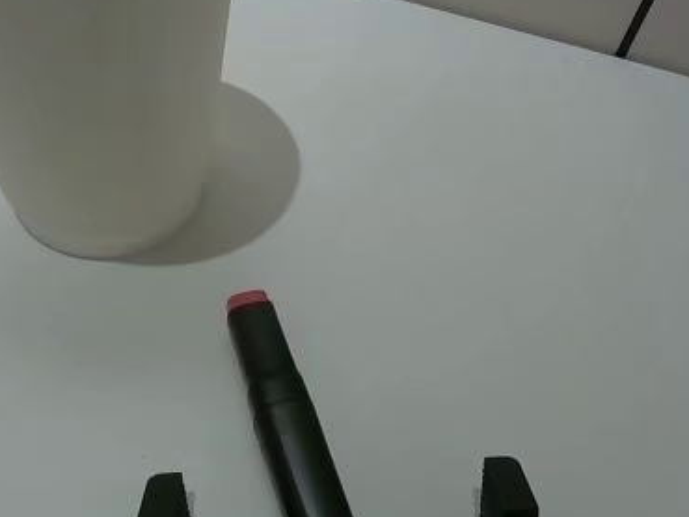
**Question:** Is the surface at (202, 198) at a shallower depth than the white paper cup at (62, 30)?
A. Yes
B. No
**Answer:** B

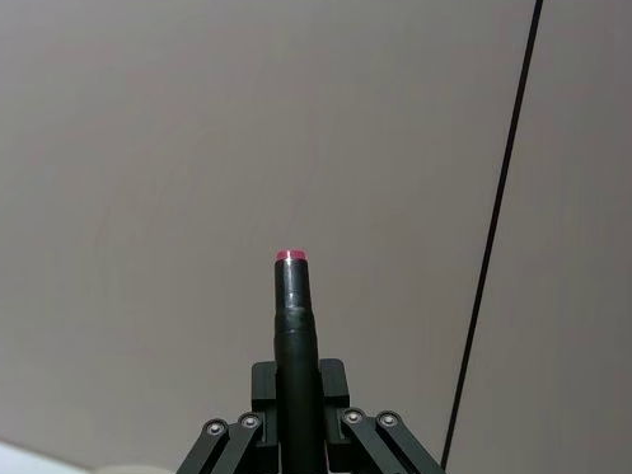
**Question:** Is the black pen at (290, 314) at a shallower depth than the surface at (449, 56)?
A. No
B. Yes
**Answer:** B

